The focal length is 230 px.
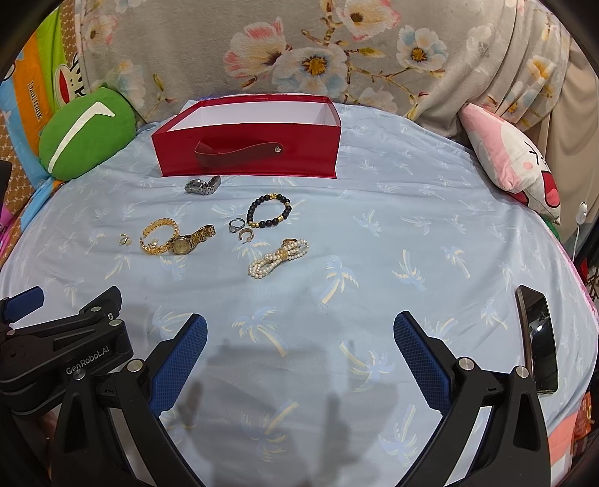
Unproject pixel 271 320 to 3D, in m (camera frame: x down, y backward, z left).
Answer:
(0.061, -0.198, 0.026)

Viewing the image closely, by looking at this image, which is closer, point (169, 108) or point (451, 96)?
point (451, 96)

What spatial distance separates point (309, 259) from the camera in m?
0.250

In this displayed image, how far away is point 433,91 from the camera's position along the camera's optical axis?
493mm

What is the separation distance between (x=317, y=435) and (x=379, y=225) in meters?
0.252

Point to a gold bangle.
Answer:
(159, 236)

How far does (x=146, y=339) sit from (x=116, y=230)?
201 mm

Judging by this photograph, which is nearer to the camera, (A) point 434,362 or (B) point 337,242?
(A) point 434,362

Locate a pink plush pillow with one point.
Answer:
(513,157)

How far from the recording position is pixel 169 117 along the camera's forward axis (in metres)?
0.578

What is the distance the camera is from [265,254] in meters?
0.251

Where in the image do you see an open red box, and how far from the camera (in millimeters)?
(247, 150), 318 millimeters

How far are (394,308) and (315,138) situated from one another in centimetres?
26.4

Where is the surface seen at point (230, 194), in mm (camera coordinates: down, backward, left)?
(-85, -326, 104)

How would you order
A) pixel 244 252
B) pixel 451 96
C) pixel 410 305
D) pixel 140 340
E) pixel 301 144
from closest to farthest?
pixel 140 340, pixel 410 305, pixel 244 252, pixel 301 144, pixel 451 96

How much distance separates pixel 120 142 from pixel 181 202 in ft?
1.615

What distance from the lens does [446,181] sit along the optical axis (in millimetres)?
415

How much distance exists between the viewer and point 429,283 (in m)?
0.233

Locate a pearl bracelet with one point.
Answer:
(279, 259)

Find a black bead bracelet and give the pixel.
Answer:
(268,212)

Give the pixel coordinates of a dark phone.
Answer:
[539,337]

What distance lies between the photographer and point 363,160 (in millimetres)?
432

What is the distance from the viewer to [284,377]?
0.537ft
